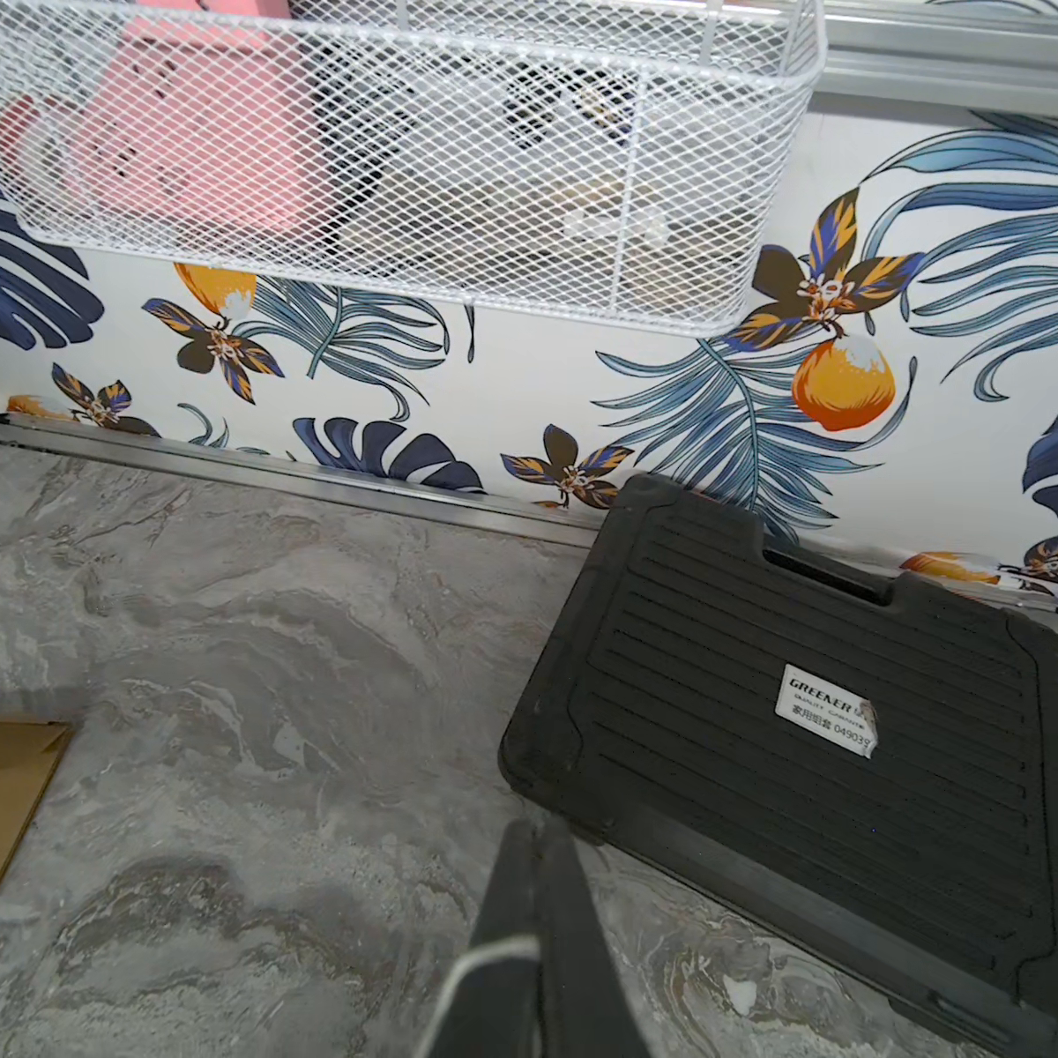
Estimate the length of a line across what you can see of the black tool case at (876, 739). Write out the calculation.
True span ≈ 29.1 cm
Edges: (783, 934), (948, 590)
Span in the image = sqrt((948 - 783)^2 + (934 - 590)^2) = 382 px
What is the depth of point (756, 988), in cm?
39.2
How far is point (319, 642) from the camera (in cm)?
52.1
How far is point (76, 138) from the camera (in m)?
0.29
